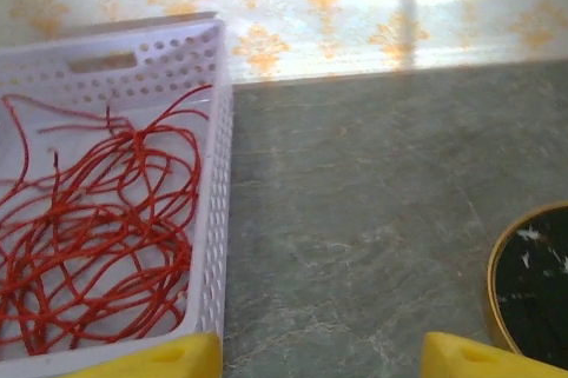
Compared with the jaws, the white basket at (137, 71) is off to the left.
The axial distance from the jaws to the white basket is 388 mm.
